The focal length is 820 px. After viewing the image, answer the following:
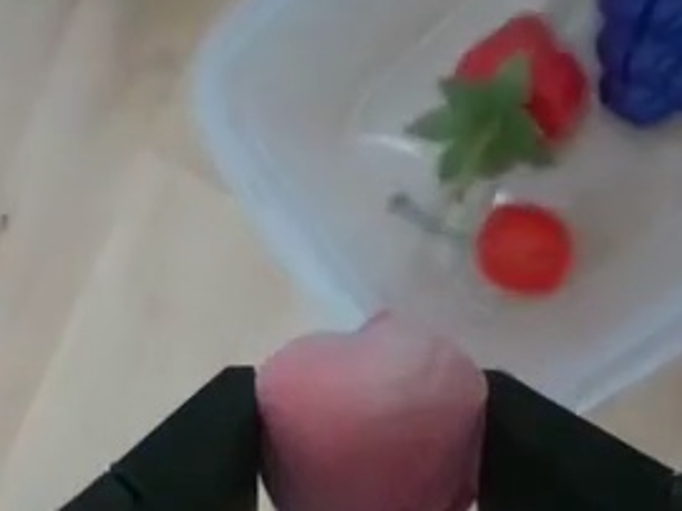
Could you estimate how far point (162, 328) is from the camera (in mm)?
262

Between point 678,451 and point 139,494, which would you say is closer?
point 139,494

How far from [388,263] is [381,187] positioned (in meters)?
0.022

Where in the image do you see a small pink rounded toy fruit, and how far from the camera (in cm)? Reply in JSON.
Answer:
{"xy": [368, 436], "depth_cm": 9.3}

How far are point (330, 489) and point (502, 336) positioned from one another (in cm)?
14.3

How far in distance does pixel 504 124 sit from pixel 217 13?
10.3 centimetres

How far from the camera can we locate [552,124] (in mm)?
206

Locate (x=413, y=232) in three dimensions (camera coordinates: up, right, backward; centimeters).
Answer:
(0.6, 2.1, -23.7)

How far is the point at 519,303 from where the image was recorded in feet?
0.741

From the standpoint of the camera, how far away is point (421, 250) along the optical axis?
0.236 meters

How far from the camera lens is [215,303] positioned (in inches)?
10.10

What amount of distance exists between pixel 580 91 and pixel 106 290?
160mm

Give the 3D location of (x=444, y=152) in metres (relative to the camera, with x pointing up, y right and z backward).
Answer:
(0.028, 0.027, -0.222)

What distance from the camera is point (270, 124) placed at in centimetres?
24.8

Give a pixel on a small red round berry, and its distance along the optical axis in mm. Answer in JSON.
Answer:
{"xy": [522, 247], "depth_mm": 207}

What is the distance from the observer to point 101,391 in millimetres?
269

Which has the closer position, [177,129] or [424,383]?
[424,383]

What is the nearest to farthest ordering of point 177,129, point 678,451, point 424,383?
point 424,383
point 678,451
point 177,129

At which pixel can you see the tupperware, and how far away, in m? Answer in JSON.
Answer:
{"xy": [320, 167], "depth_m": 0.246}

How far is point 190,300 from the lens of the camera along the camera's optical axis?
0.259 m
